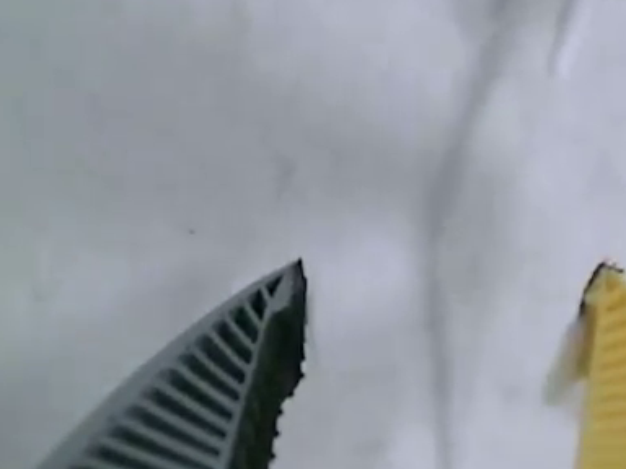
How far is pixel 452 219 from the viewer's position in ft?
0.465

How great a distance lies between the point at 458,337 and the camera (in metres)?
0.147

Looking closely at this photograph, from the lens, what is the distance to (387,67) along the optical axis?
13.7 centimetres

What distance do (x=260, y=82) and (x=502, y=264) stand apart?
2.33 inches

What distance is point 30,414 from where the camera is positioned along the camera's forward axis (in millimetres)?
164

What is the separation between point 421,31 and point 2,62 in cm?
8.3

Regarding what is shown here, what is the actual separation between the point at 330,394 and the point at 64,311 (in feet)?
0.188

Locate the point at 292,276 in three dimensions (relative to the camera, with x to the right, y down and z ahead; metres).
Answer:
(-0.003, 0.007, 0.128)

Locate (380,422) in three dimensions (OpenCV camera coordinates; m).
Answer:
(0.014, 0.038, 0.153)

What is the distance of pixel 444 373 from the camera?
149 millimetres

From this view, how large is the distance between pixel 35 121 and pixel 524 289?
4.03 inches

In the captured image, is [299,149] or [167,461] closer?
[167,461]

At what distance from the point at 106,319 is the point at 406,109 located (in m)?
0.075

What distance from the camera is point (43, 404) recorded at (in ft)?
0.534

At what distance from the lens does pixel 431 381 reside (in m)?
0.149

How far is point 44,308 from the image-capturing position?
158mm

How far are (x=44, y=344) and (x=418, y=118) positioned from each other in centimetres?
9.0

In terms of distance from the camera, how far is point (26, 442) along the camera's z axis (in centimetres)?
16.5

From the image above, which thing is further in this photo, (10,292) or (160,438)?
(10,292)

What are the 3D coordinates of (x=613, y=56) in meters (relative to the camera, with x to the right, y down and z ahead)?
(0.055, -0.033, 0.131)
